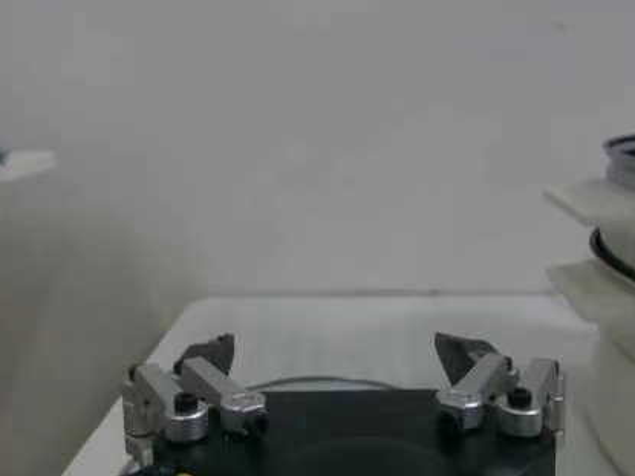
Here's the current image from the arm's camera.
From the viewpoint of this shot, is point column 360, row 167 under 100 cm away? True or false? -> true
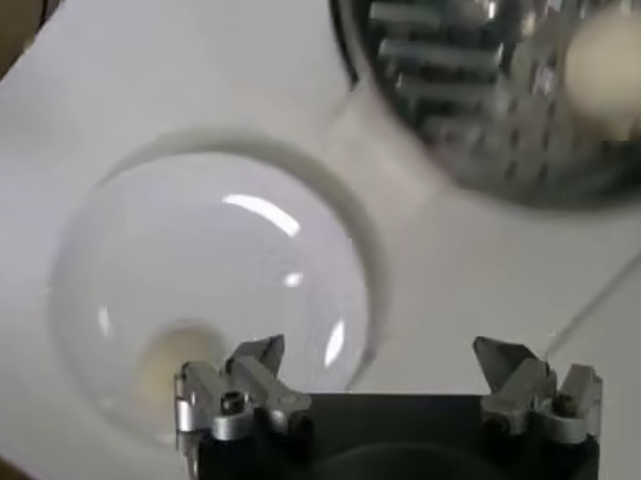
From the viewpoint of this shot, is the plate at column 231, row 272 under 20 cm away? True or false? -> false
